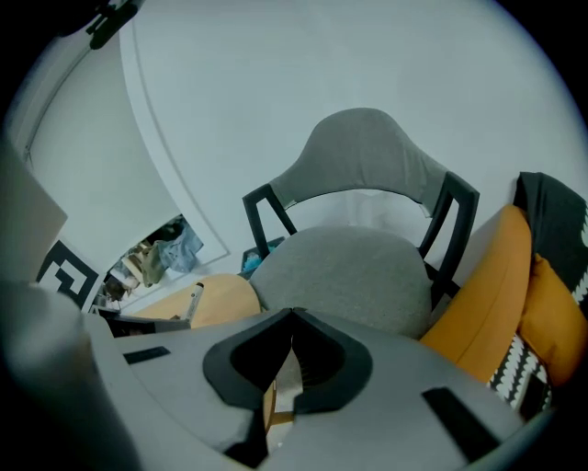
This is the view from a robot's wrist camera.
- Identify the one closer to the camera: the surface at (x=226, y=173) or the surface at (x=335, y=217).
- the surface at (x=226, y=173)
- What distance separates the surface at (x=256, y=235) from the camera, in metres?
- 0.427 meters
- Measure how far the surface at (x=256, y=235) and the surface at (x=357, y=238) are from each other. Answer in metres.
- 0.306 meters
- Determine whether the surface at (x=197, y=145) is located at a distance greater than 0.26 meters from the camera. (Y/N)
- Y
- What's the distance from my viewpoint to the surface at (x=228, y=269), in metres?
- 0.895 meters
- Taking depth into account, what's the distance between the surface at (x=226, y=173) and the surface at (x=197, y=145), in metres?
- 0.204 meters
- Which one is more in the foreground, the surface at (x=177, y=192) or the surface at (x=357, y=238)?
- the surface at (x=357, y=238)
